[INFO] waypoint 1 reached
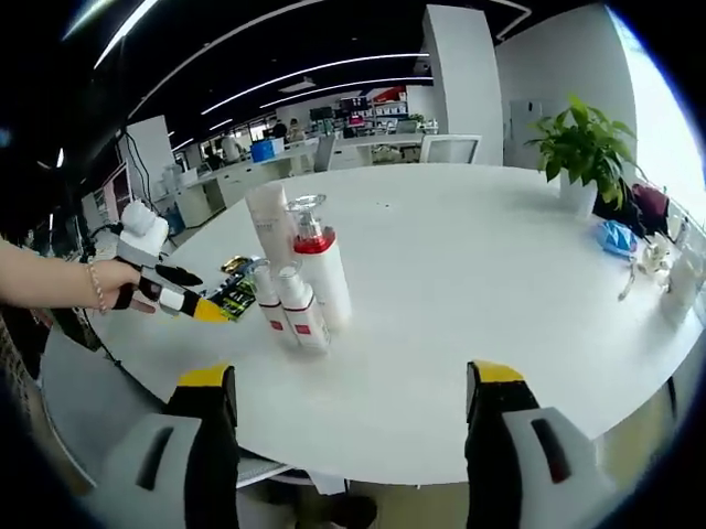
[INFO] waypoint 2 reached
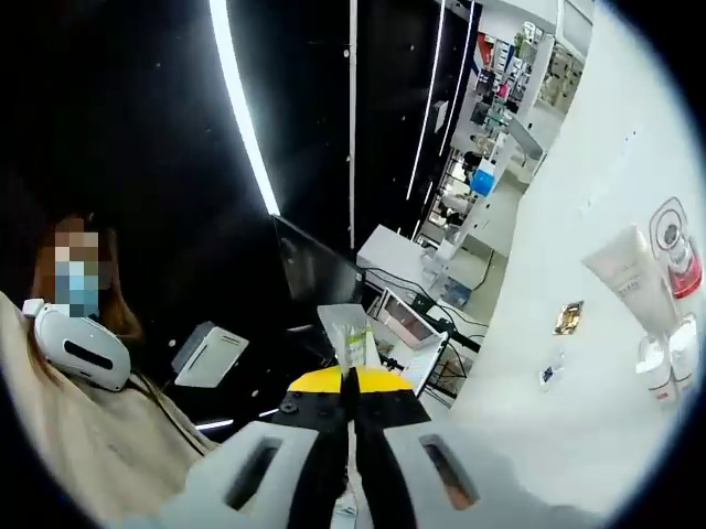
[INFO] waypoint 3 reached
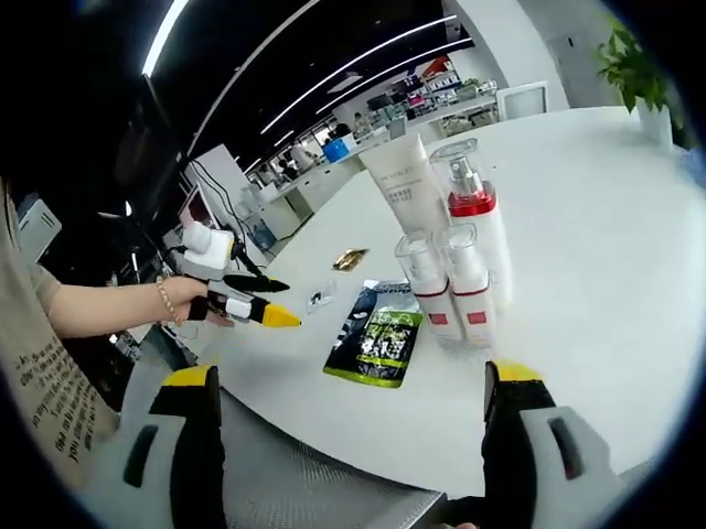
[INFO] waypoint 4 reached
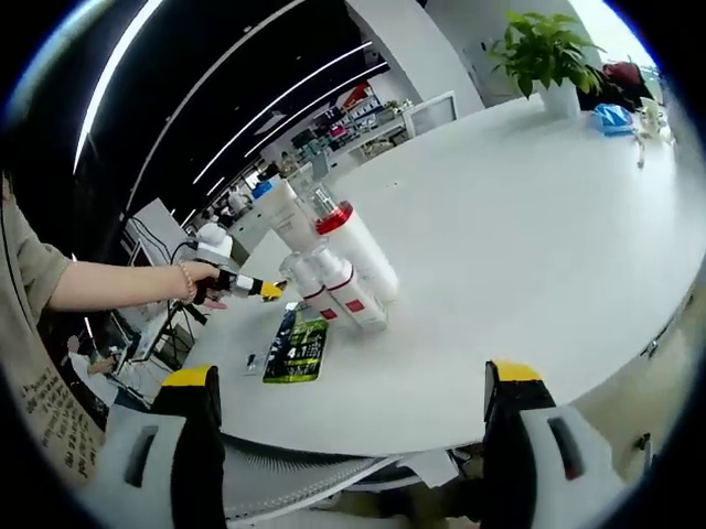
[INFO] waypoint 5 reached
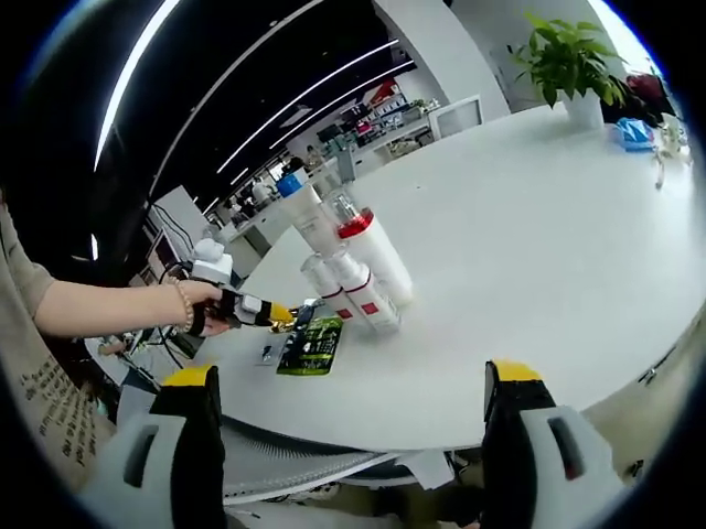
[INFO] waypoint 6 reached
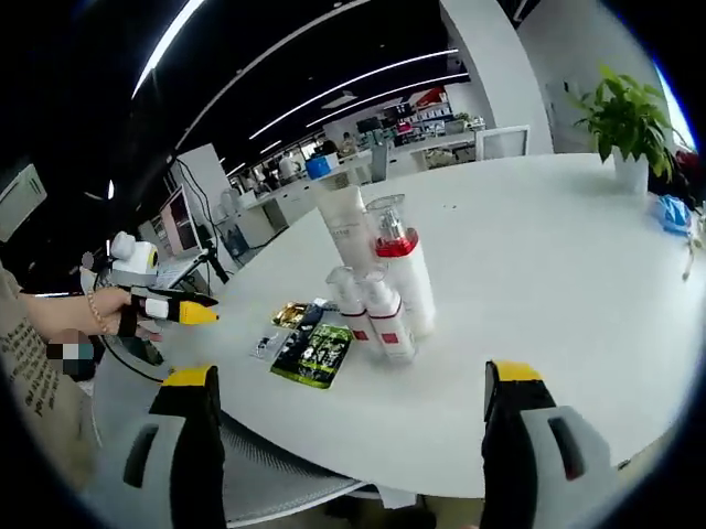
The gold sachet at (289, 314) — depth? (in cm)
approximately 41.3 centimeters

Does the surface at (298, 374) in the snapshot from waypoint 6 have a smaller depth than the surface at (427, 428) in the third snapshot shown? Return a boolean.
false

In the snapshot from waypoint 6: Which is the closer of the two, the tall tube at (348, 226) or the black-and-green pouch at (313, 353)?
the tall tube

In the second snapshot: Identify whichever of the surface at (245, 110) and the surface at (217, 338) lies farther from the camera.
the surface at (217, 338)

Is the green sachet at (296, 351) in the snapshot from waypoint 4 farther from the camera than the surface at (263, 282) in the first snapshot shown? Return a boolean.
true

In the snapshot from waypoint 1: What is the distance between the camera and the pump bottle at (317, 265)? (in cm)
approximately 22.9 centimeters

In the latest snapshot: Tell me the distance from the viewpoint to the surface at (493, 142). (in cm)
approximately 87.9 centimeters

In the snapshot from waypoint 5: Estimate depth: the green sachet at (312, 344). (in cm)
approximately 32.2 centimeters

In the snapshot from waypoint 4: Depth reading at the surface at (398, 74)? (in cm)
approximately 200.5 centimeters

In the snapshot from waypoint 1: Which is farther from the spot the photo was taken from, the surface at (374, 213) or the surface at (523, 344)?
the surface at (374, 213)

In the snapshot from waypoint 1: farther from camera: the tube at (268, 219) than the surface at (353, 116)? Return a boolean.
false

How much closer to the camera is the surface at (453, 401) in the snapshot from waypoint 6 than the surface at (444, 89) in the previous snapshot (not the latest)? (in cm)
164.4 centimeters

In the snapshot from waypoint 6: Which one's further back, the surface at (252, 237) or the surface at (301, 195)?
the surface at (252, 237)

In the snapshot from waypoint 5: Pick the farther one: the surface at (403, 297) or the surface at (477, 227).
the surface at (477, 227)

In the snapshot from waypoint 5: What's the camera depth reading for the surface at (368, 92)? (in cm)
approximately 439.4 centimeters

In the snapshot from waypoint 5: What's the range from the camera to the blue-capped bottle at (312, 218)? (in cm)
approximately 26.2 centimeters

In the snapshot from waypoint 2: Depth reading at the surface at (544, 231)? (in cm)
approximately 52.6 centimeters

